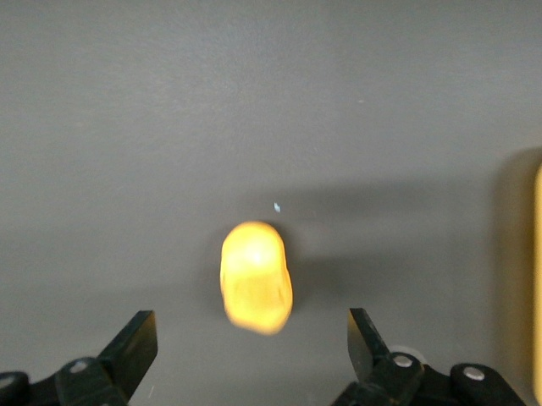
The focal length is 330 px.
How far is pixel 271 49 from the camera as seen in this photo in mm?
268

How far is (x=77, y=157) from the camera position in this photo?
28.2cm

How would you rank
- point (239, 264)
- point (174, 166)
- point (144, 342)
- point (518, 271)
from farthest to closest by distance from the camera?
point (518, 271) > point (174, 166) > point (239, 264) > point (144, 342)

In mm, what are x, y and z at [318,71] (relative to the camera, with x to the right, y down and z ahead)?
(38, -112, 271)

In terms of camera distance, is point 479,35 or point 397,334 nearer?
point 479,35

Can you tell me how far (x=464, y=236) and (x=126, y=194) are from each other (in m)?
0.308

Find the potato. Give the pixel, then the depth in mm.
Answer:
(257, 277), 258 mm

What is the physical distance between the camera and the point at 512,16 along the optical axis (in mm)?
265

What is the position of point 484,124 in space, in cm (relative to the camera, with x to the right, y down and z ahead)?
(18.2, -7.1, 28.0)

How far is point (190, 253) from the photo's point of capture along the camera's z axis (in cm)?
30.0

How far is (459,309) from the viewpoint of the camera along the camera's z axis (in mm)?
313

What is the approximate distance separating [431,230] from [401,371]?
22.6cm

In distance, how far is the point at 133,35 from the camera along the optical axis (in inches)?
10.42

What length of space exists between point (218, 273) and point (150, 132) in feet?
0.456

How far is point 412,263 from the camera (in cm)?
30.4

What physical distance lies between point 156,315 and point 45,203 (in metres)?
0.142

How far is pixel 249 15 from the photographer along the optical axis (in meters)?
0.263

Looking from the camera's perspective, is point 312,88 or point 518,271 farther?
point 518,271
